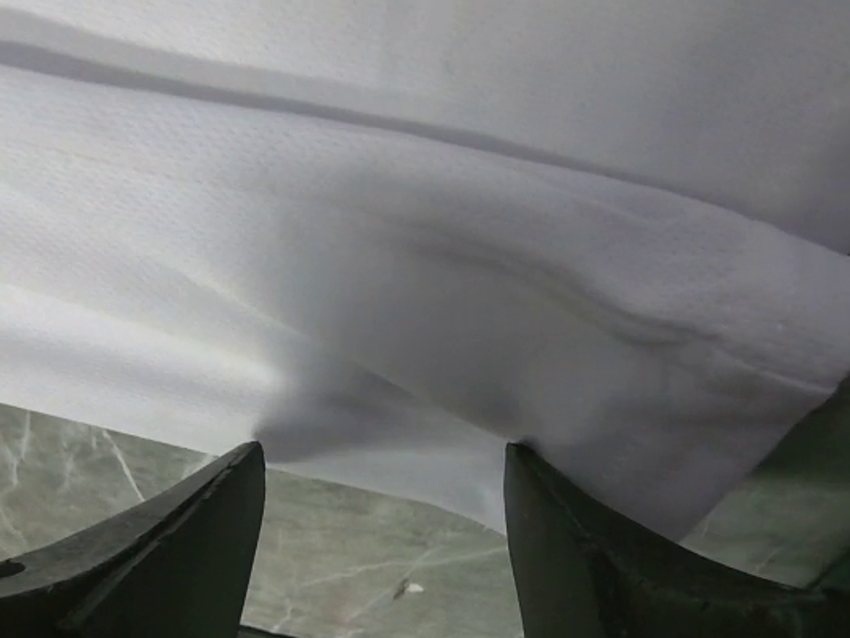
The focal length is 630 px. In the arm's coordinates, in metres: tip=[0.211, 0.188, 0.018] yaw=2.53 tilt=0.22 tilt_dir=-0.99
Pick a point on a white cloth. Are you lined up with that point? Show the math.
White cloth: at (571, 256)
Spot straight below the gripper: (387, 441)
Offset right in the image ≈ 0.033 m
Offset up in the image ≈ 0.057 m
Image right, in the arm's axes = (cos(yaw), sin(yaw)) = (cos(2.53), sin(2.53)) = (-0.819, 0.574)
Image up, in the arm's axes = (-sin(yaw), cos(yaw)) = (-0.574, -0.819)
Move = offset right × image right + offset up × image up = 0.033 × (-0.819, 0.574) + 0.057 × (-0.574, -0.819) = (-0.060, -0.028) m
New position = tip + move = (0.211, 0.188) + (-0.060, -0.028) = (0.151, 0.160) m
Length of the move = √((-0.060)² + (-0.028)²) = 0.066 m
Lined up (within 0.02 m)? 0.066 ≥ 0.02, so no
